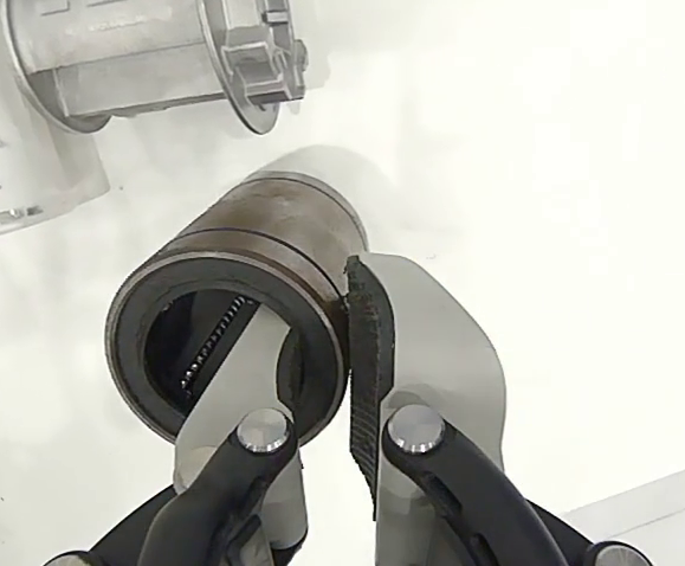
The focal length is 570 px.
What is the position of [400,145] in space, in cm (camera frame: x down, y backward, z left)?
(-4.4, -18.5, -1.6)

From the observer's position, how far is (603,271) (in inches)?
7.65

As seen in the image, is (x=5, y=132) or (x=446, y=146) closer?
(x=5, y=132)

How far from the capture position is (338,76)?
180 millimetres

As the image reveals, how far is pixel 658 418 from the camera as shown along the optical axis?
0.686 feet

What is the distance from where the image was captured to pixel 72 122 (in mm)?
163

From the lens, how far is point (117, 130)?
0.187 m

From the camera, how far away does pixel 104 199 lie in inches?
7.65

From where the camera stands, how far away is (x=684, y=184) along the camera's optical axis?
0.184 metres

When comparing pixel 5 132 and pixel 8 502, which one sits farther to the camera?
pixel 8 502

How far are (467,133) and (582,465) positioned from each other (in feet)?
0.445

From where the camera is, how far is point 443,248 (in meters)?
0.194

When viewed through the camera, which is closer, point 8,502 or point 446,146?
point 446,146

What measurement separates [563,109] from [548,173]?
2.1 centimetres

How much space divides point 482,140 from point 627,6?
0.204 ft

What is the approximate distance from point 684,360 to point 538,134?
103mm

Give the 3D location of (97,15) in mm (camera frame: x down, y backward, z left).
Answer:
(-63, -139, 60)

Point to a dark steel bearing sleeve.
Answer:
(227, 296)
